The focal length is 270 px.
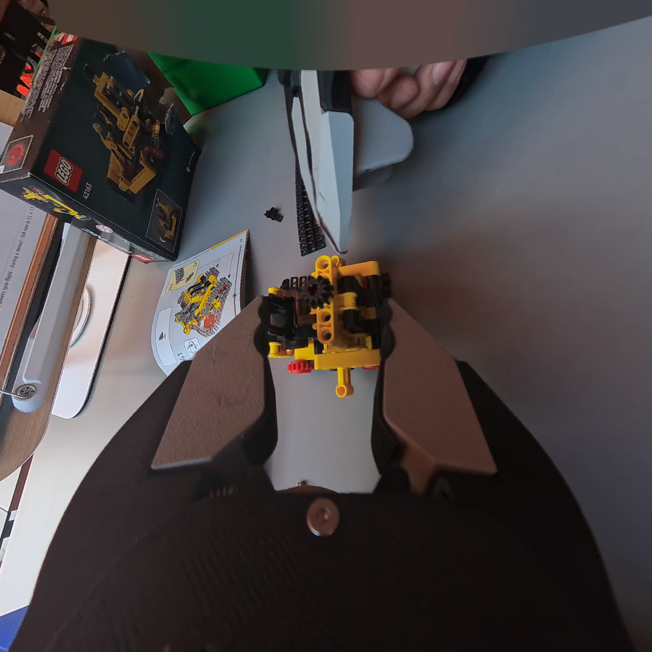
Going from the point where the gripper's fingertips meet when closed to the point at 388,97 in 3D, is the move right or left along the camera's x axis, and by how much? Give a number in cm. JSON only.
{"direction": "right", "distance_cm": 3.6}

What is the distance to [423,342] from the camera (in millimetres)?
100

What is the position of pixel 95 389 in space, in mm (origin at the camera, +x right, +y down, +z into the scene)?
(-250, 69, 298)

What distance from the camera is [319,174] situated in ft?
0.468

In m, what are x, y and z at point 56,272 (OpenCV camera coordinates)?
(-0.228, -0.045, 0.232)

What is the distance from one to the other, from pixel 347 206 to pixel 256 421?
12.0cm

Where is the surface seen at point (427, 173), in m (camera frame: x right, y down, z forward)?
(0.070, -0.105, 0.189)

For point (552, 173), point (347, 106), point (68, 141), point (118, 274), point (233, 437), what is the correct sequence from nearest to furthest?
point (233, 437), point (347, 106), point (552, 173), point (68, 141), point (118, 274)

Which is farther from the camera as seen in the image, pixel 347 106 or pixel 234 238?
pixel 234 238

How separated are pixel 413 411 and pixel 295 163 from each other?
0.815 ft

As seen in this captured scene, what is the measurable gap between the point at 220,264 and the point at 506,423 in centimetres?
24.2

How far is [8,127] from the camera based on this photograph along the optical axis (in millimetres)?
245

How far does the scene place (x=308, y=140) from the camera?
158 millimetres

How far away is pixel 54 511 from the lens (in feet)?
0.905

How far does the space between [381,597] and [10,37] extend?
2.391 metres

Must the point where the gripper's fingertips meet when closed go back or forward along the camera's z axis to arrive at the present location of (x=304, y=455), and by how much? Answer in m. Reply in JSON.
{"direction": "forward", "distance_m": 0.026}

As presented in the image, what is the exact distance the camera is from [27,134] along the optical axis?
0.191 metres

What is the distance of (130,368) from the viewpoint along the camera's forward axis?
280 mm

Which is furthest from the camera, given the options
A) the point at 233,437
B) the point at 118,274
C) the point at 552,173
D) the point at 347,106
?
the point at 118,274

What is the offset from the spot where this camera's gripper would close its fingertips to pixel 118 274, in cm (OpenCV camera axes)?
(-24.9, -4.6, 17.7)

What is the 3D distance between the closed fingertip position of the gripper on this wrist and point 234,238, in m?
0.150

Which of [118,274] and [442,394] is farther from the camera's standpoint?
[118,274]

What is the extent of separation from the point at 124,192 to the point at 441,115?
263 millimetres

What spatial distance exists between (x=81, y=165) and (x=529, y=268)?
314mm

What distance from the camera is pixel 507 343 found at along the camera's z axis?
145 millimetres

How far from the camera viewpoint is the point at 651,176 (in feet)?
0.445
